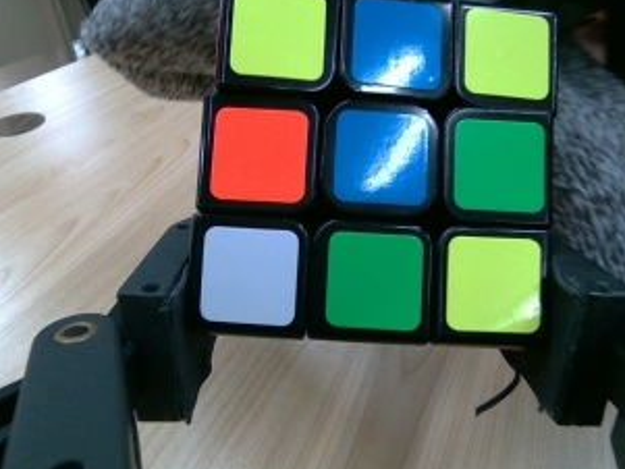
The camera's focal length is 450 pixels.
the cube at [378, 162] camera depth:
8.0cm
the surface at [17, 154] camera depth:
35.0cm
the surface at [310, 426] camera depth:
17.8cm
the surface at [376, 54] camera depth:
8.1cm
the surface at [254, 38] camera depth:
7.8cm
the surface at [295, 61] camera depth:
7.9cm
